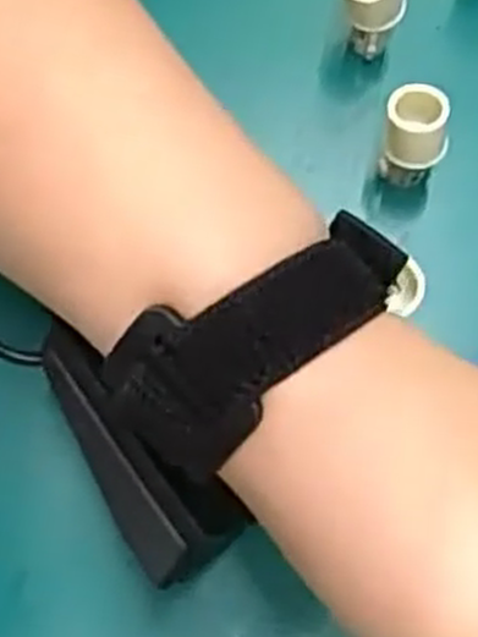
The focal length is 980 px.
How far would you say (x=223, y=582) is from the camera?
301 mm

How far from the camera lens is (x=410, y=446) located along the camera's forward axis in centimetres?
21.2

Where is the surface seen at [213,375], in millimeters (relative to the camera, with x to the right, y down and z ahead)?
(-5, 12, 211)

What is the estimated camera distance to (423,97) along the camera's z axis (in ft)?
0.96

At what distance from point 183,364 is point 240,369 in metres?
0.01

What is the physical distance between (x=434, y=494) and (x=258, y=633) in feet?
0.36

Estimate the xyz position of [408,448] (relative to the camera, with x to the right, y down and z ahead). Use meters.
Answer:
(0.037, 0.027, 0.212)

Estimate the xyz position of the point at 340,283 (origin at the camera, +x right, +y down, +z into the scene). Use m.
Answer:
(0.024, -0.008, 0.225)

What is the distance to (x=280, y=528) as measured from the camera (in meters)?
0.22

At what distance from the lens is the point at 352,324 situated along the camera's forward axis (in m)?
0.22

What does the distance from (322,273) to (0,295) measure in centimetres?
12.7

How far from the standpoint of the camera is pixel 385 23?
31.3cm

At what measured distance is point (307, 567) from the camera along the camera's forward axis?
22.0cm

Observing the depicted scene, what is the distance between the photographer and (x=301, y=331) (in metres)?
0.21

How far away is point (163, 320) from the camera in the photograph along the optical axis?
21.2cm
